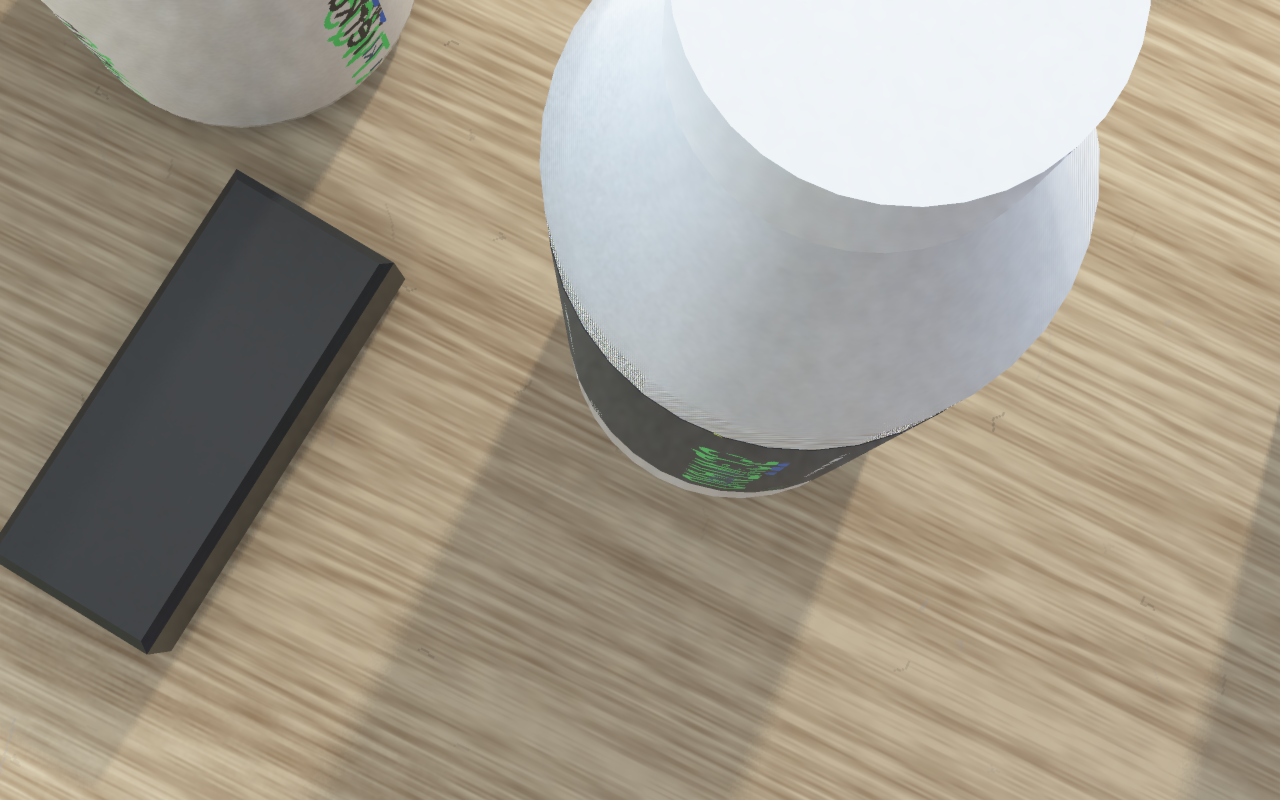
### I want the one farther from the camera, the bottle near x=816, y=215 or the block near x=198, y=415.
the block

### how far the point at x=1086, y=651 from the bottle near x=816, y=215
0.145 m

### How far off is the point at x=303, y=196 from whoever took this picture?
0.230 m

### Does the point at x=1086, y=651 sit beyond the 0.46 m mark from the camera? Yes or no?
no

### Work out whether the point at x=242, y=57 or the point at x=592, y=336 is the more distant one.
the point at x=242, y=57

